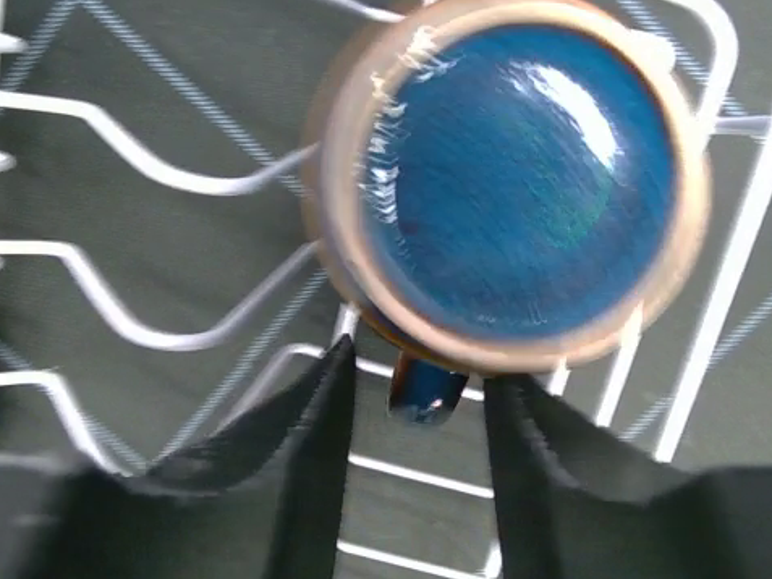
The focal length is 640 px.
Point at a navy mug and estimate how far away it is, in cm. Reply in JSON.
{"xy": [507, 177], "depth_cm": 11.9}
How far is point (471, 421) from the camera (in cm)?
20.7
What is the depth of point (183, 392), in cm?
21.0
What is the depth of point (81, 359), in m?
0.210
